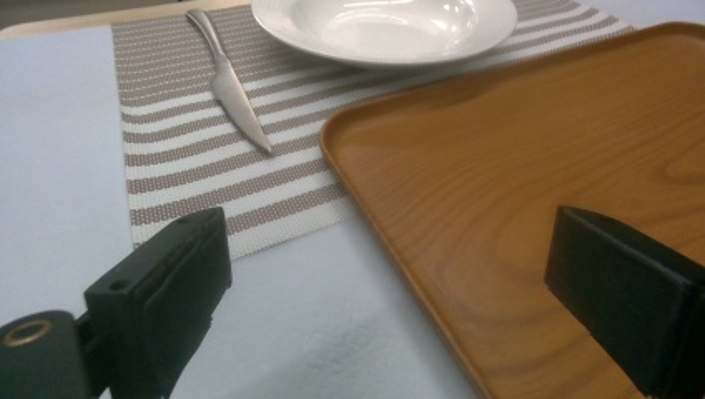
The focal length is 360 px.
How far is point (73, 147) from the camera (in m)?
0.220
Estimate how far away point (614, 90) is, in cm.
26.8
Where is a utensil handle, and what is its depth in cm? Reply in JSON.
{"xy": [197, 15], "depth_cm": 33.8}
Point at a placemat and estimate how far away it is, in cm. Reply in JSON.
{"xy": [197, 168], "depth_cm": 20.7}
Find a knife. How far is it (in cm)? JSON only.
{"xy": [226, 87], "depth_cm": 25.8}
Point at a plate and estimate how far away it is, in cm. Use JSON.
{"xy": [361, 32], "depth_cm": 31.3}
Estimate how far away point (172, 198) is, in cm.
19.3
